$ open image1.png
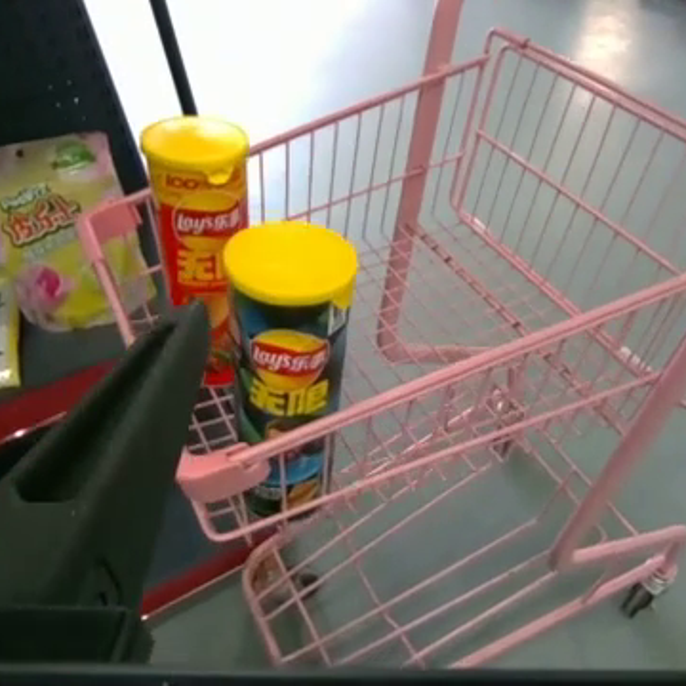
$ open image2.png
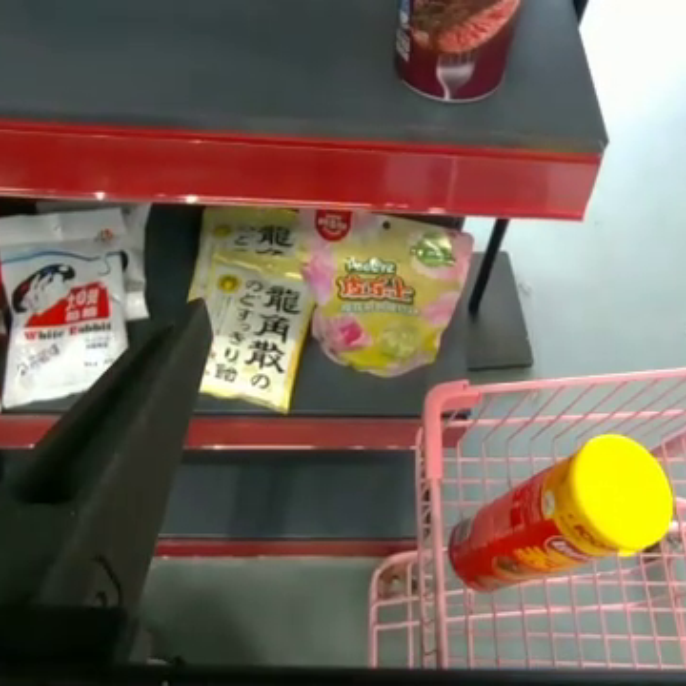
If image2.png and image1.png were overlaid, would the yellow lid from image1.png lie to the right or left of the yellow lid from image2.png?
Left
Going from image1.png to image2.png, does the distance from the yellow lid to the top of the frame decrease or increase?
Increase
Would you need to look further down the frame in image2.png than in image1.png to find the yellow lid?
Yes
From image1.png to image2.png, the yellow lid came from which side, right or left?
Left
